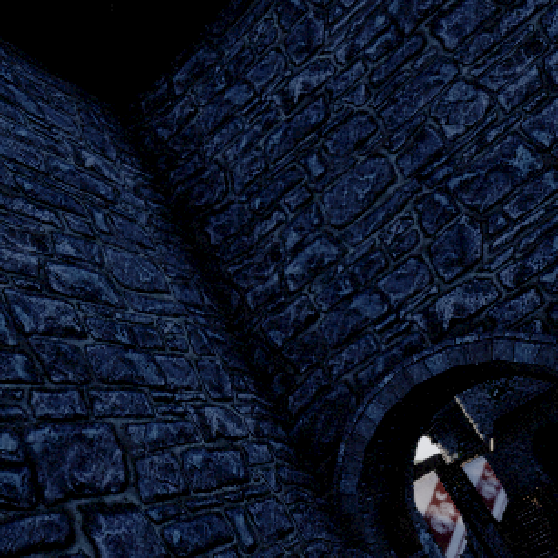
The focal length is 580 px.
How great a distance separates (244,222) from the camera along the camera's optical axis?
7646 millimetres

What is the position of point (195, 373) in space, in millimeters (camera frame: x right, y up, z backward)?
(-844, -983, -5811)

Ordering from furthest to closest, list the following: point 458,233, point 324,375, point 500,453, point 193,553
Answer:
1. point 500,453
2. point 324,375
3. point 458,233
4. point 193,553

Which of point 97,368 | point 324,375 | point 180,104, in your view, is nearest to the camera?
point 97,368

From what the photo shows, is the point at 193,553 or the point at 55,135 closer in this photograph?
the point at 193,553

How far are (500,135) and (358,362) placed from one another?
2.81 metres

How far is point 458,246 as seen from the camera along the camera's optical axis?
621 centimetres

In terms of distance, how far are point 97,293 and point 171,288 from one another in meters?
1.36

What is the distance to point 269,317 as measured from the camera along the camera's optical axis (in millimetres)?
7154

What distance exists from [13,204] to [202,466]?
2816mm

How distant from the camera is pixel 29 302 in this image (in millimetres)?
4523

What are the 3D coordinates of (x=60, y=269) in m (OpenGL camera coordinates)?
(-1.90, 0.05, -5.13)

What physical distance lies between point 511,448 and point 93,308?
1377 inches

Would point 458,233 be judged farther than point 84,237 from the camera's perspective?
Yes

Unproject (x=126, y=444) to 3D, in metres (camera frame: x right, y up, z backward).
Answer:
(-1.16, -1.27, -4.31)

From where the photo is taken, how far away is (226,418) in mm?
5716

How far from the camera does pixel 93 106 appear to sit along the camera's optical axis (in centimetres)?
827

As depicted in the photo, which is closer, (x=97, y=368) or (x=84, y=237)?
(x=97, y=368)

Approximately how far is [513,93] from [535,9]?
0.89 m

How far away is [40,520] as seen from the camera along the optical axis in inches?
130

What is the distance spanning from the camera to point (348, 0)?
7565 millimetres

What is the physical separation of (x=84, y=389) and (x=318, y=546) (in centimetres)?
289

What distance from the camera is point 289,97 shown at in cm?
768
